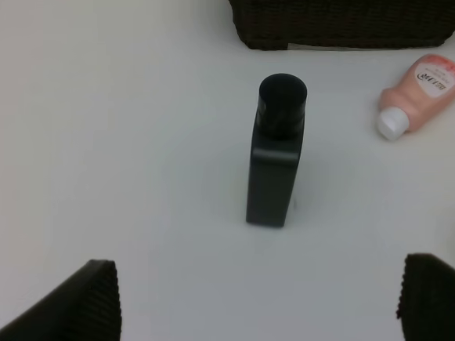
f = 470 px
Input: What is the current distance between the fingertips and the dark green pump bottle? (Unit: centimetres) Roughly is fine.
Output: 20
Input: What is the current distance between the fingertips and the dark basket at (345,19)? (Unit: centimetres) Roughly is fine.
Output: 42
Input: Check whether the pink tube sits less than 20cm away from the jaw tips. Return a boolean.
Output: False
